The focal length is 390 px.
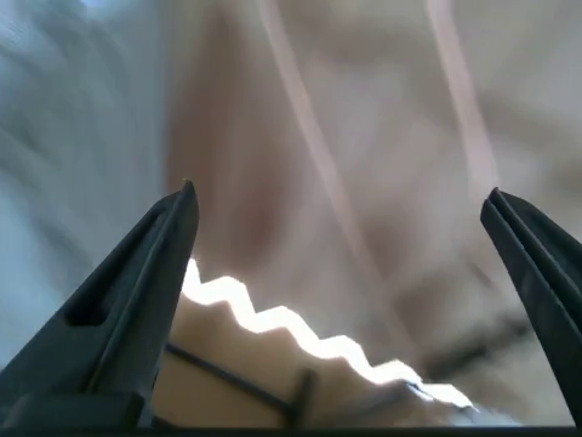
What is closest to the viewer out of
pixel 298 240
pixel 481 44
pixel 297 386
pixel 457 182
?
pixel 481 44

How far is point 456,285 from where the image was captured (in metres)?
0.743

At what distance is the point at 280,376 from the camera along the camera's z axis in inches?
40.16

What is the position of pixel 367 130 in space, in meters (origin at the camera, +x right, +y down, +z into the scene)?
(0.107, -0.121, 0.537)

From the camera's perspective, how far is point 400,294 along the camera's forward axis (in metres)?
0.810

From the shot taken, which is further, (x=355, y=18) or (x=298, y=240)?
(x=298, y=240)

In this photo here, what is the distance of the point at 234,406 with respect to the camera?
95.8 cm

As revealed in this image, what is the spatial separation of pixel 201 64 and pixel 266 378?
778 mm

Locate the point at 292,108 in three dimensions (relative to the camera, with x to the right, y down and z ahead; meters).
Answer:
(0.003, -0.151, 0.544)

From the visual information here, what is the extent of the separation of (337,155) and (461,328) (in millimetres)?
526

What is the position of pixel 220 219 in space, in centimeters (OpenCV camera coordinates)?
(-13.9, 0.2, 79.3)

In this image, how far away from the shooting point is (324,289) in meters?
0.880

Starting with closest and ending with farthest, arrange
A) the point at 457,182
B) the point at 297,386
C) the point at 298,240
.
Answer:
1. the point at 457,182
2. the point at 298,240
3. the point at 297,386

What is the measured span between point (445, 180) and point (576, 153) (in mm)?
164

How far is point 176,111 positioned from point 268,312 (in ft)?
2.064

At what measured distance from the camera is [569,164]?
0.486 meters

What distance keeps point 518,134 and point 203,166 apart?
486 millimetres

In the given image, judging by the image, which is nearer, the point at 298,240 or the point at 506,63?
the point at 506,63

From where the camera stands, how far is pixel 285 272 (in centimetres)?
87.9

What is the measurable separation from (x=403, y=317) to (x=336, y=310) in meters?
0.158

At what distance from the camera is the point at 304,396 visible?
3.315 feet

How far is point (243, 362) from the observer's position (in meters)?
1.008
